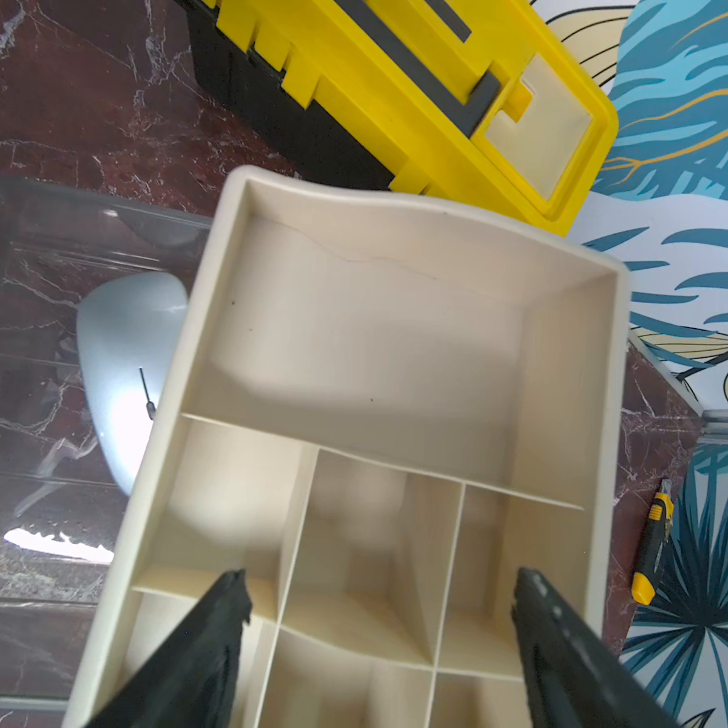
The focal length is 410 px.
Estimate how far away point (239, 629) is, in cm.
9.1
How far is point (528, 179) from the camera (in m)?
0.31
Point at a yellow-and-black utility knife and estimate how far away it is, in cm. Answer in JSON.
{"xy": [657, 529], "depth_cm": 53.8}
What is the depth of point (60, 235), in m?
0.35
